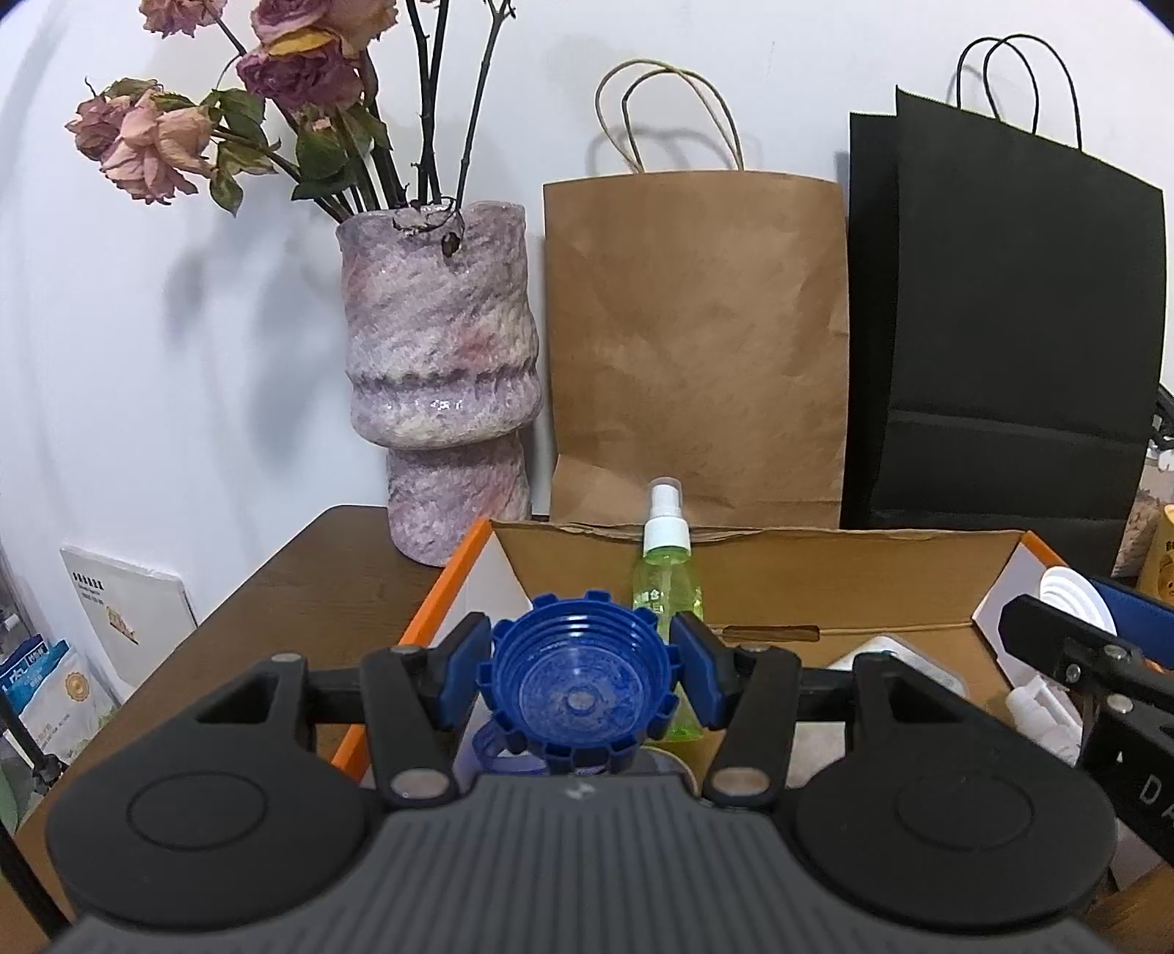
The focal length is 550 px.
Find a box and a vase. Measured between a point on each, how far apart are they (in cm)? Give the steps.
Box: pixel (825, 588), depth ≈ 28.5 cm
Vase: pixel (442, 352), depth ≈ 30.2 cm
Gap in the image plane ≈ 25.6 cm
Depth gap = 30.2 - 28.5 = 1.7 cm
Straight-line distance = √(gap in the image plane² + depth gap²) = √(25.6² + 1.7²) = 25.7 cm
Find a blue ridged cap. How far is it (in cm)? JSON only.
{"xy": [577, 684], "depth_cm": 13.5}
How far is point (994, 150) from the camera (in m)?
0.21
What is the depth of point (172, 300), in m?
0.45
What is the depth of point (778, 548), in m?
0.28
